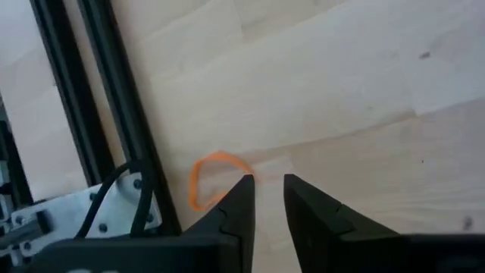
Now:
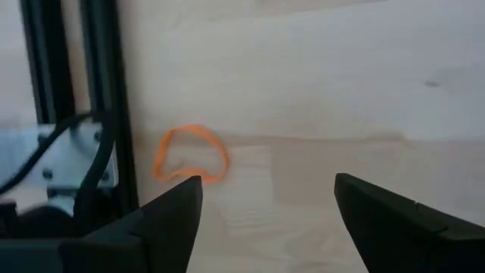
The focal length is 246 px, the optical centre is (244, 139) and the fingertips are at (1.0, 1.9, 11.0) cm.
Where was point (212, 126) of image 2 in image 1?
[232, 150]
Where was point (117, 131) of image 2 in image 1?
[152, 174]
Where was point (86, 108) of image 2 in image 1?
[122, 162]
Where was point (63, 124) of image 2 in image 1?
[108, 180]
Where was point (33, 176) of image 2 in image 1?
[92, 232]
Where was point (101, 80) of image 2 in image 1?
[130, 135]
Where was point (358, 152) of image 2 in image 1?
[374, 137]
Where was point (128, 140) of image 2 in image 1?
[163, 182]
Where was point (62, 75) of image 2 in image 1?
[99, 140]
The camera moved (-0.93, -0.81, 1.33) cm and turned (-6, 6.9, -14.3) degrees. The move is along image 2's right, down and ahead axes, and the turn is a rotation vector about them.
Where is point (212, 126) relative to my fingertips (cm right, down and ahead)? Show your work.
Same point in image 1: (232, 150)
Lens distortion: small
With the camera's turn undone = (232, 150) rotated by (6, -6.9, 14.3) degrees = (203, 117)
Parallax in x = 203 - 212 = -9 px, too small to triangulate
Depth by eye ≈ 19.8 cm
Right of the camera = (x - centre x) * depth / focal length = (212 - 244) * 19.8 / 246 = -2.6 cm
Down from the camera = (y - centre y) * depth / focal length = (126 - 139) * 19.8 / 246 = -1.0 cm
Offset = (right, down, depth) - fingertips = (-2.6, -1.0, 19.8) - (1.0, 1.9, 11.0) = (-3.6, -2.9, 8.8) cm
Between the fingers? no
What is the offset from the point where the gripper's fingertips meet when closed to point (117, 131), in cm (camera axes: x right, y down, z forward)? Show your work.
Same point in image 1: (152, 174)
Lens distortion: small, but there's too little parallax to triangulate reliably
Depth by eye ≈ 19.6 cm
Right of the camera = (x - centre x) * depth / focal length = (117 - 244) * 19.6 / 246 = -10.1 cm
Down from the camera = (y - centre y) * depth / focal length = (131 - 139) * 19.6 / 246 = -0.6 cm
Offset = (right, down, depth) - fingertips = (-10.1, -0.6, 19.6) - (1.0, 1.9, 11.0) = (-11.1, -2.5, 8.6) cm
Between the fingers? no
